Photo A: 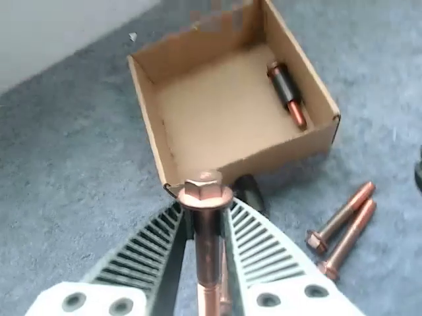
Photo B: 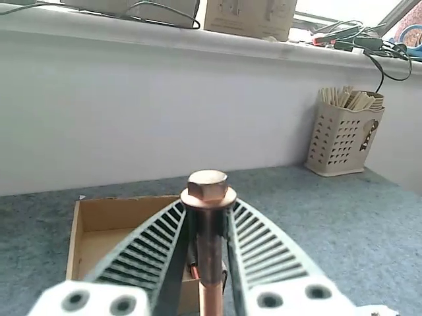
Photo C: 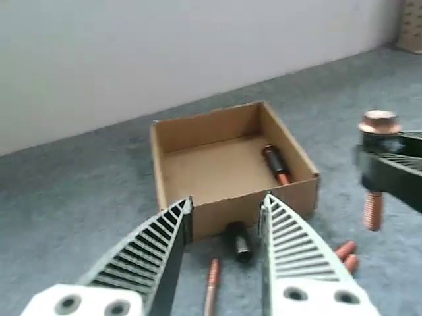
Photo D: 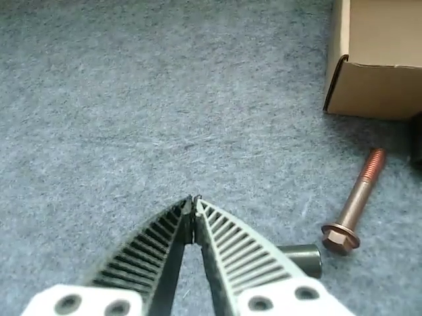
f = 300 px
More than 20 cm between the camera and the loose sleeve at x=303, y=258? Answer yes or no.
no
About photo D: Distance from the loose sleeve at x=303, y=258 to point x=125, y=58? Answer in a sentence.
Between point x=125, y=58 and the loose sleeve at x=303, y=258, the distance is 23.0 cm.
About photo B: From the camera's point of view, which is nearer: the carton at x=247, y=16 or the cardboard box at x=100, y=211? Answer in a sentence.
Of the cardboard box at x=100, y=211 and the carton at x=247, y=16, the one nearer the lens is the cardboard box.
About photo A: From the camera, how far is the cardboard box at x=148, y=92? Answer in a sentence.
The cardboard box at x=148, y=92 appears at a camera distance of 31.7 cm.
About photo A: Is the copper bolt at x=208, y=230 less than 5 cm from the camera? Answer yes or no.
no
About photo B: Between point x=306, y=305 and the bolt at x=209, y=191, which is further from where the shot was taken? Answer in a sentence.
Out of the bolt at x=209, y=191 and point x=306, y=305, the one further from the camera is the bolt at x=209, y=191.
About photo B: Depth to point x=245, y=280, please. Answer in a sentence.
Relative to the camera, point x=245, y=280 sits at a depth of 8.3 cm.
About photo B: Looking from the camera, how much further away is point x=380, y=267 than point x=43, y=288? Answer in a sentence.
Point x=380, y=267 sits deeper in the scene than point x=43, y=288, by 10.4 cm.
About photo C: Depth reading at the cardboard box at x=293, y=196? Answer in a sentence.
The cardboard box at x=293, y=196 sits 28.3 cm from the camera.
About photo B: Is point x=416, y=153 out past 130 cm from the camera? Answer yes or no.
no
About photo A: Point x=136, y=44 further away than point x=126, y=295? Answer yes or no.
yes
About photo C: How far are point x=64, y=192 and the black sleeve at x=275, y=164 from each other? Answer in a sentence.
The segment joining point x=64, y=192 and the black sleeve at x=275, y=164 has a length of 26.6 cm.
